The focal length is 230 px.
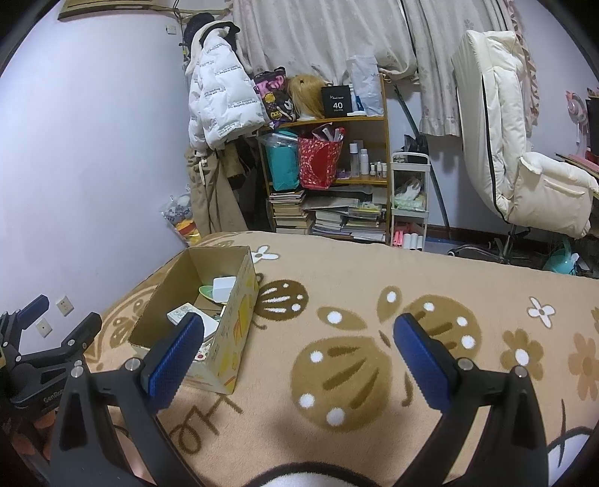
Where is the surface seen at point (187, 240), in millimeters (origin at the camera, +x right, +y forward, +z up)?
(-689, 1331, 55)

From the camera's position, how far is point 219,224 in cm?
134.5

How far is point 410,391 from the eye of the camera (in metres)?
0.248

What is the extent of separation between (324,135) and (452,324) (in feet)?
3.099

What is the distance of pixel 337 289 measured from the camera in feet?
1.493

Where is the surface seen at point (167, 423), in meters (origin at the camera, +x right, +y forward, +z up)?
(-0.196, 0.230, -0.261)

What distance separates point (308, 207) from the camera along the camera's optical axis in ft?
4.163

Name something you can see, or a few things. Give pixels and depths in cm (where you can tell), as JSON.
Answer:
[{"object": "cream chair", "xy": [524, 165]}, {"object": "box", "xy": [225, 330], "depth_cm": 28.5}]

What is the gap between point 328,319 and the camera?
39.0 centimetres

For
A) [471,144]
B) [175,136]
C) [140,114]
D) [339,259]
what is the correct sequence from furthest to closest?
1. [175,136]
2. [140,114]
3. [471,144]
4. [339,259]

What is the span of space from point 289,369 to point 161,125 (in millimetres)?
1532

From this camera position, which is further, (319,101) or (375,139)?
(375,139)

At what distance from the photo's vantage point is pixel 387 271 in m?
0.481

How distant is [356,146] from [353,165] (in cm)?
11.0

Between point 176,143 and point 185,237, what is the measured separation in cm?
63.7

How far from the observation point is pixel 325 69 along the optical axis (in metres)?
0.981

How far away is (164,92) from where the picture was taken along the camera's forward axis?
1069 mm

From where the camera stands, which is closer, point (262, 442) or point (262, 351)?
point (262, 442)
